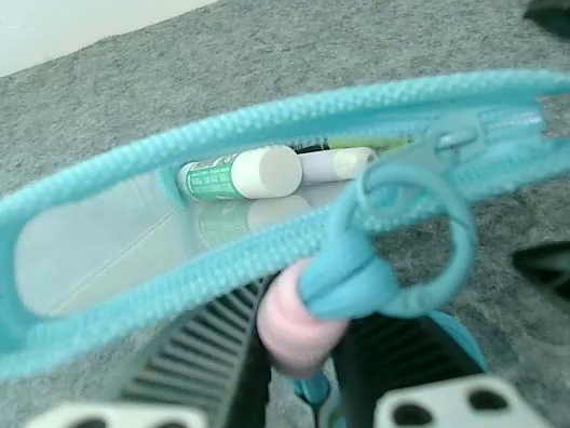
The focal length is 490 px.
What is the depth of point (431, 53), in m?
0.309
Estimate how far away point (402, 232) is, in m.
0.232
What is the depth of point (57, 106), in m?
0.359
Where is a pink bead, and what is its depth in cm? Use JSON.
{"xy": [298, 339], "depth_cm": 9.0}
